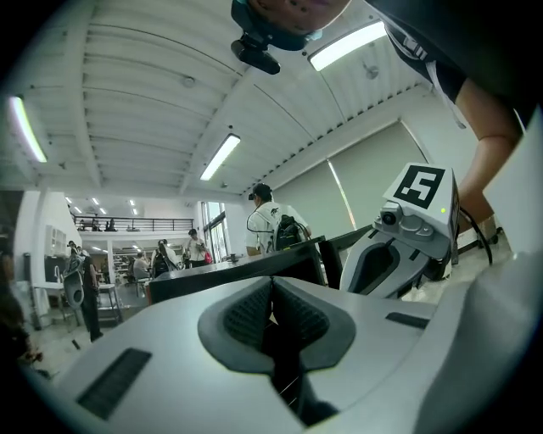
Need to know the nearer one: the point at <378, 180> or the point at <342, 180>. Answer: The point at <378, 180>.
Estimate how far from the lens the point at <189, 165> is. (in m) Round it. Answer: 2.2 meters.
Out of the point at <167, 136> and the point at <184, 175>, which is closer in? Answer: The point at <167, 136>.
